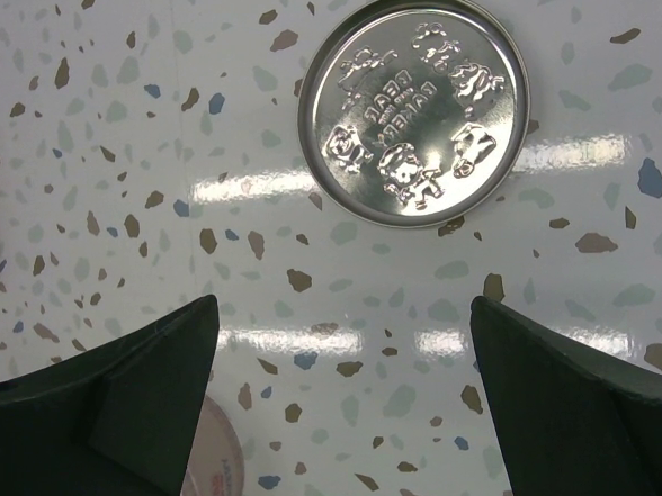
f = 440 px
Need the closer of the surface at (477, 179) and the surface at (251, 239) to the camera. the surface at (477, 179)
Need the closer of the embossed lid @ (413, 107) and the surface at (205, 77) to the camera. the embossed lid @ (413, 107)
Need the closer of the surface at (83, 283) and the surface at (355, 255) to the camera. the surface at (355, 255)
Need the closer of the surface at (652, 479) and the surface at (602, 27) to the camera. the surface at (652, 479)
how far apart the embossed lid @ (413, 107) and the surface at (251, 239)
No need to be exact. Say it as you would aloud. fourteen centimetres
